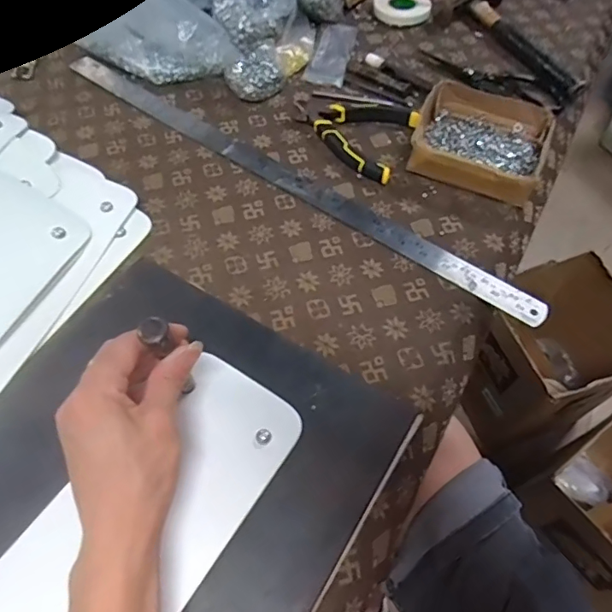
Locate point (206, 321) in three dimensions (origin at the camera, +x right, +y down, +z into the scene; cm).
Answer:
(-8.6, 1.4, 43.5)

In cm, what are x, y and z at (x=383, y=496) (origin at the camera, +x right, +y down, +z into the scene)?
(5.7, 14.1, 37.2)

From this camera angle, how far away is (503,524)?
0.48m

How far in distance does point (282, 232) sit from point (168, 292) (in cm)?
13.0

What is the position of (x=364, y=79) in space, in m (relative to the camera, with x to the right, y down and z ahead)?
(0.073, -0.280, 0.622)

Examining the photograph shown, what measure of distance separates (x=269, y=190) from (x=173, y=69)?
219 millimetres

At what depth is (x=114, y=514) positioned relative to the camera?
0.928 feet

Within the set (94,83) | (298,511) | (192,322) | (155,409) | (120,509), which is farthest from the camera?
(94,83)

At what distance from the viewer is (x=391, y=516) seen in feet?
1.24

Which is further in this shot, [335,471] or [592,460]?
[592,460]

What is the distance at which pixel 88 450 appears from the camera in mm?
294

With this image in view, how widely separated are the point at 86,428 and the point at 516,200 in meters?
0.44

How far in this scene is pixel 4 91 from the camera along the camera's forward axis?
0.60m

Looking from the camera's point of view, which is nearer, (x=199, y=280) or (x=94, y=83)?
(x=199, y=280)

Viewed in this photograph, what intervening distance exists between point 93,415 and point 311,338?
0.653 ft

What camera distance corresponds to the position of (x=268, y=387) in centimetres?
40.8

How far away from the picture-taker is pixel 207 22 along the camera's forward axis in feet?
1.99

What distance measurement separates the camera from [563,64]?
640 mm

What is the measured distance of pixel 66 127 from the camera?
0.57m

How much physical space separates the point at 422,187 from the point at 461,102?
129 mm

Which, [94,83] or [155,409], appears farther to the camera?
[94,83]

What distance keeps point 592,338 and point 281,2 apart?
2.858ft

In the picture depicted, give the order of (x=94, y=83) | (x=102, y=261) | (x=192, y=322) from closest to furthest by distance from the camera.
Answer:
(x=192, y=322)
(x=102, y=261)
(x=94, y=83)
